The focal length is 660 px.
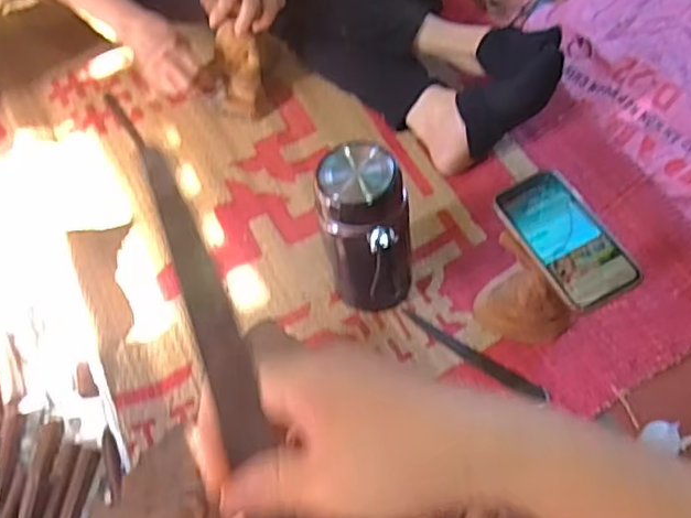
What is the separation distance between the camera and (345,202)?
2.187ft

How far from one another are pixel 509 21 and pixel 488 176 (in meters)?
0.300

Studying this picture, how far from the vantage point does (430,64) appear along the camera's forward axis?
40.09 inches

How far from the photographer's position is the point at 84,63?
1080 millimetres

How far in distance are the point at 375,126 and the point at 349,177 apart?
12.59 inches

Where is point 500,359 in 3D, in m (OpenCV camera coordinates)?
(0.177, 0.115, 0.748)

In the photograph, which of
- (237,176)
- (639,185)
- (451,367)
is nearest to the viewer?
(451,367)

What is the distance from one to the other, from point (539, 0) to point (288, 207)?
0.536 metres

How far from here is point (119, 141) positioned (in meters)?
0.989

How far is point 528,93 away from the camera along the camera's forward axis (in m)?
0.818

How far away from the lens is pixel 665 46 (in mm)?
962

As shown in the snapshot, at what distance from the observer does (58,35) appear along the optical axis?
111.9 cm

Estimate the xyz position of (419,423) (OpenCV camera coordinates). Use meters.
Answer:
(0.027, 0.059, 0.237)

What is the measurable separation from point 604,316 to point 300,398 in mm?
599

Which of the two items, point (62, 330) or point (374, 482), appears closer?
point (374, 482)

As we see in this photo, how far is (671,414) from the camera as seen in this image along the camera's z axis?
0.688 m

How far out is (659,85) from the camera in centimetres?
90.3

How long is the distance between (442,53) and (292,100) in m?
0.233

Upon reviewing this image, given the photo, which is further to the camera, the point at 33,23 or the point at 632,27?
the point at 33,23

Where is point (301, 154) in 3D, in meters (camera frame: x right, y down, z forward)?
(-0.062, -0.147, 0.943)

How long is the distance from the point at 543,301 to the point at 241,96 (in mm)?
525

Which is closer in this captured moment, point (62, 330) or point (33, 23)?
point (62, 330)

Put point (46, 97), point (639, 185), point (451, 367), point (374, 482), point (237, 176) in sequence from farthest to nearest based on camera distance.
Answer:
point (46, 97), point (237, 176), point (639, 185), point (451, 367), point (374, 482)
